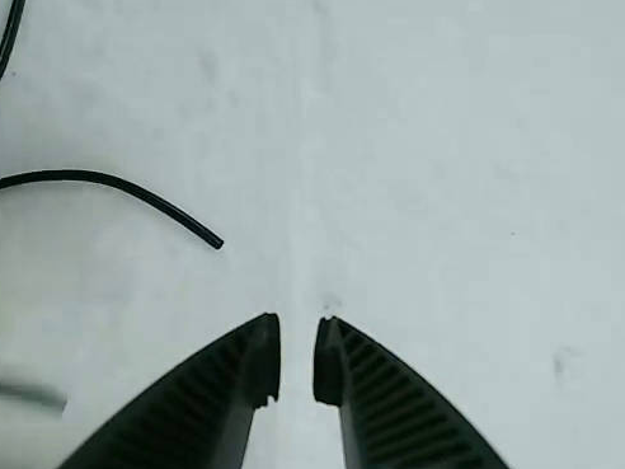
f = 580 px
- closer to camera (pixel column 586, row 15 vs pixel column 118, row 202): Pixel column 118, row 202
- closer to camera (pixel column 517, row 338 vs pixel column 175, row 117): Pixel column 175, row 117
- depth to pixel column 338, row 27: 22.8cm
